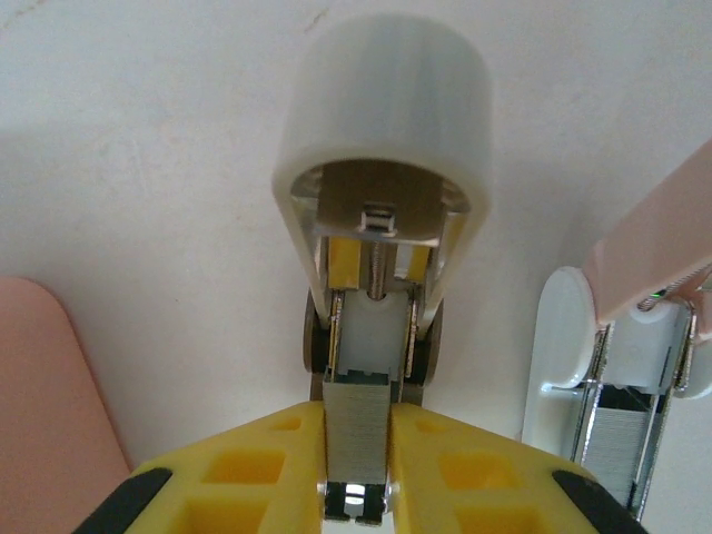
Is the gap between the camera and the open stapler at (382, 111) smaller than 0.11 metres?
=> Yes
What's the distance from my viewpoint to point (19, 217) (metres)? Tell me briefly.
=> The z-distance from the camera to point (19, 217) is 0.115 metres.
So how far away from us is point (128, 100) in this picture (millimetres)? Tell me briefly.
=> The estimated depth of point (128, 100) from the camera is 109 millimetres.
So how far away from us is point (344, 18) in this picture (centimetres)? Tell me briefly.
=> Looking through the camera, point (344, 18) is about 10.2 centimetres away.
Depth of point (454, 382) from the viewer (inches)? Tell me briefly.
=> The camera is separated from point (454, 382) by 4.4 inches.
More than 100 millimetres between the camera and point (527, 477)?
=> No
